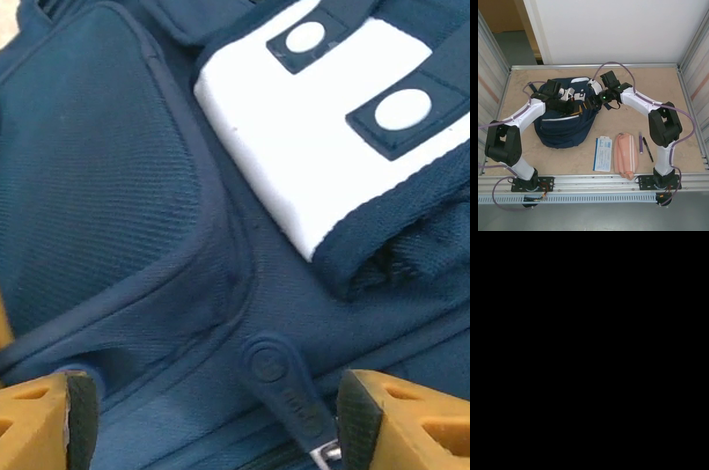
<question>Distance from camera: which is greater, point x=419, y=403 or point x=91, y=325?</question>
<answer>Point x=91, y=325</answer>
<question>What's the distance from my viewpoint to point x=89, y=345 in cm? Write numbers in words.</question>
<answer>Ten centimetres</answer>
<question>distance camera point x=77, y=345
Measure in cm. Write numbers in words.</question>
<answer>Ten centimetres</answer>
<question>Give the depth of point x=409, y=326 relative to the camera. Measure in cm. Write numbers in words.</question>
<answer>Eleven centimetres</answer>
